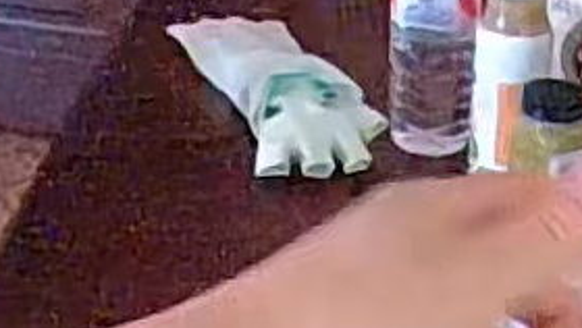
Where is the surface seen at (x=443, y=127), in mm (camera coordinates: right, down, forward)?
(112, -27, 856)

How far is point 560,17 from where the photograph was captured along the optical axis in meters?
0.985

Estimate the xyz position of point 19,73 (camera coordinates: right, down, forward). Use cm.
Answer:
(-50.2, -17.0, 226.2)

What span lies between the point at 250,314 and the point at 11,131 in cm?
210.5

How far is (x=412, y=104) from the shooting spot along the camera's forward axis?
0.862 metres

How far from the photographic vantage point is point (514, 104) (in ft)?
2.489

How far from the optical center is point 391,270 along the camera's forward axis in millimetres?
283

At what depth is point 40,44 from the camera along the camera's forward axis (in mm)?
2266

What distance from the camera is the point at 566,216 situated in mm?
303

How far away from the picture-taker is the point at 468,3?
32.20 inches

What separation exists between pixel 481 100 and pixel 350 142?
0.363ft

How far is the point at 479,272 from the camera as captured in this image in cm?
28.7

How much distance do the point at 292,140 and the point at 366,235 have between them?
0.564 m

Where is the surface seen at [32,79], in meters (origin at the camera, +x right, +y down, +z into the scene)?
(-0.480, -0.158, 2.261)

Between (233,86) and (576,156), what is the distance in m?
0.303

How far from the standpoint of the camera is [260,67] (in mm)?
930

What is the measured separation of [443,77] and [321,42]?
64.7 centimetres
